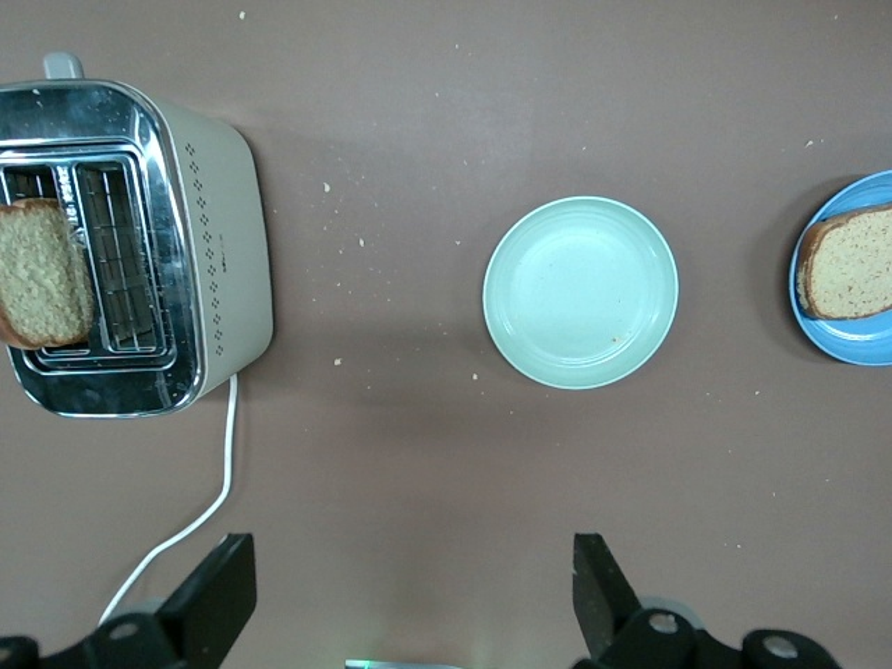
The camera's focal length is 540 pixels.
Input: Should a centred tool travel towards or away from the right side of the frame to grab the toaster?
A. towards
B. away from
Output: B
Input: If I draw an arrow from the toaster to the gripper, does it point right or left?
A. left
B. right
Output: B
